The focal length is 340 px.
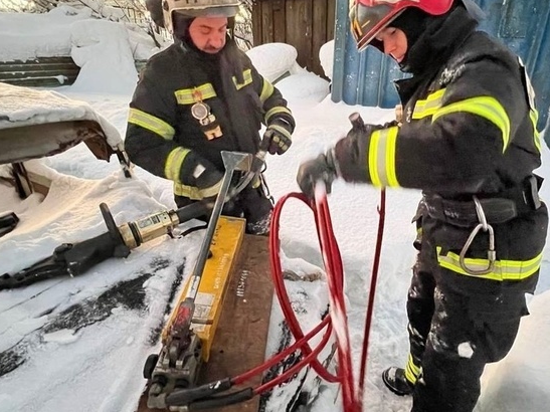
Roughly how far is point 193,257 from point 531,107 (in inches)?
64.6

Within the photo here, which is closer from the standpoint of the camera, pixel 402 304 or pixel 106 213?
pixel 106 213

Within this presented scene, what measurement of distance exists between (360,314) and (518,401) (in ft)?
3.74

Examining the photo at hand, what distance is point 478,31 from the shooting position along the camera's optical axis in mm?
1077

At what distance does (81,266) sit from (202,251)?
2.41 feet

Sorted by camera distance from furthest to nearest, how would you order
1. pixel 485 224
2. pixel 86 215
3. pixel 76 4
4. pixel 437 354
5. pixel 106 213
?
pixel 76 4 → pixel 86 215 → pixel 106 213 → pixel 437 354 → pixel 485 224

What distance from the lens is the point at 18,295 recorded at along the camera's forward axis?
5.45ft

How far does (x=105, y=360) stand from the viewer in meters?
1.35

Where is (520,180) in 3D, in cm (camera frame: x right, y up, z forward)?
(88, 9, 110)

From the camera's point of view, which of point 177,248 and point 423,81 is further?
point 177,248

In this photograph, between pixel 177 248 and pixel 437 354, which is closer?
pixel 437 354

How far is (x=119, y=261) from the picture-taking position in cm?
185

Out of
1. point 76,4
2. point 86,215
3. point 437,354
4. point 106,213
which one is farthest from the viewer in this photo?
point 76,4

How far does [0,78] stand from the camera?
8.20m

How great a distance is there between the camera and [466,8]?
1.10 meters

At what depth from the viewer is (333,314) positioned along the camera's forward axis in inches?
43.5

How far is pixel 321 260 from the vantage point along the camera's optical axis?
110 inches

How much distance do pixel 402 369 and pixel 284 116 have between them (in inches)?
69.1

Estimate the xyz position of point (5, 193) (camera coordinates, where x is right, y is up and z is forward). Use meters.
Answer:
(-2.37, 0.13, 3.29)

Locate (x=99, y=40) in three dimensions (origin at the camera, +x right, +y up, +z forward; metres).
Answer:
(-4.75, 4.55, 9.48)

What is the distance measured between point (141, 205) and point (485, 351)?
207cm

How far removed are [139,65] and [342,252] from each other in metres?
9.88

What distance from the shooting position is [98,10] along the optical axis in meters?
12.0
